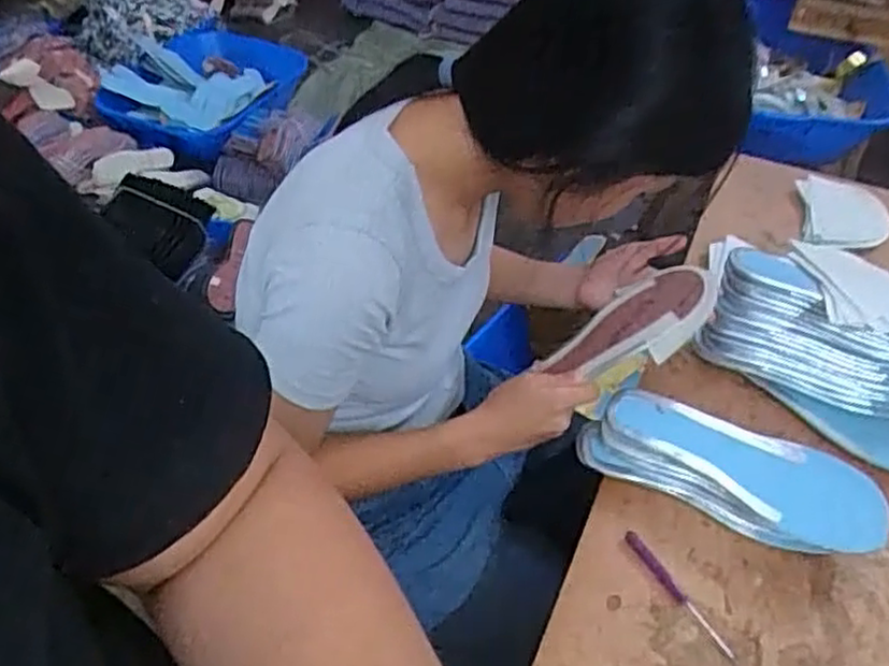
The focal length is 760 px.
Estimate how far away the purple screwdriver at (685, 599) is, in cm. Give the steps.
Opposite edges: (626, 532), (737, 665)
Physical span parallel to the image plane ≈ 15.4 cm
Span in the image = sqrt((737 - 626)^2 + (665 - 532)^2) = 173 px
Depth = focal length * physical span / span in the image = 760 * 15.4 / 173 = 67.7 cm
